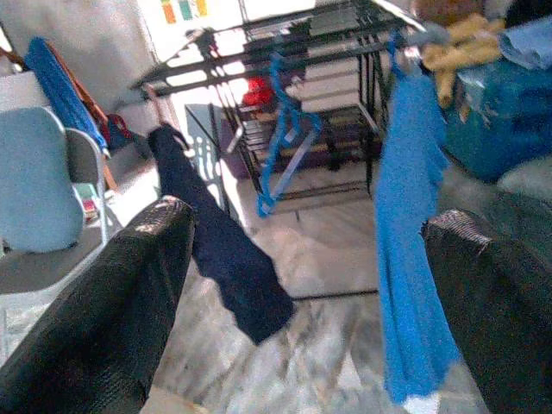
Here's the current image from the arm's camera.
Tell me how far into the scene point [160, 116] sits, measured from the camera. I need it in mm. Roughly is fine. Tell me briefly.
Around 579 mm.
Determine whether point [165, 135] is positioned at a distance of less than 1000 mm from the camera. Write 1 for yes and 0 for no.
1
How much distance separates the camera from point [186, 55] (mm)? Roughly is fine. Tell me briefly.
Approximately 879 mm.
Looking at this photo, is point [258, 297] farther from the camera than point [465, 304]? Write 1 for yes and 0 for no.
1
